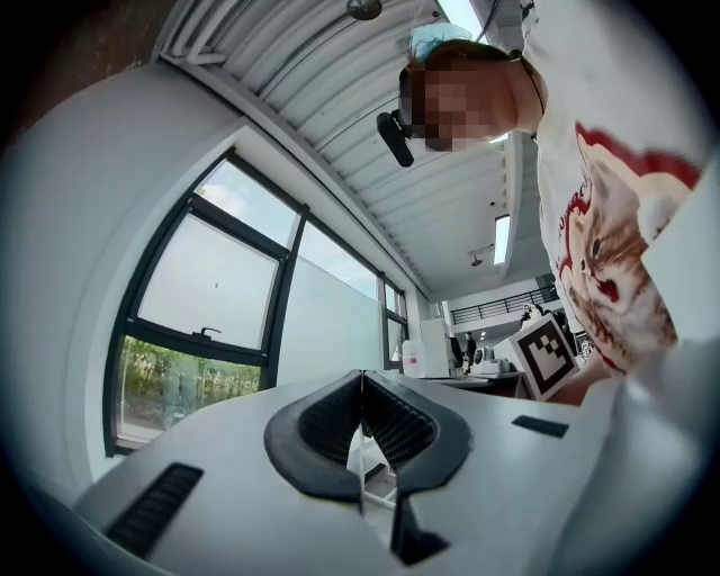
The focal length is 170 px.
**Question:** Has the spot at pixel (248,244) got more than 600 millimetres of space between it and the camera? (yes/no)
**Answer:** Yes.

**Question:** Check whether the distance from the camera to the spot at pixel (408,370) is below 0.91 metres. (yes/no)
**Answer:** No.

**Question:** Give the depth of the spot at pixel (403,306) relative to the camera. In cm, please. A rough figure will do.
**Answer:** About 336 centimetres from the camera.

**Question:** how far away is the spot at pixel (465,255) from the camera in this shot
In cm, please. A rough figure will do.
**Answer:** Looks like 294 centimetres.

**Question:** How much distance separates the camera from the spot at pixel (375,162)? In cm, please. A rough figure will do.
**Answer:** It's roughly 158 centimetres from the lens.

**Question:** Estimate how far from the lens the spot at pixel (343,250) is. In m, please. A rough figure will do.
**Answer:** 2.23 metres or so.

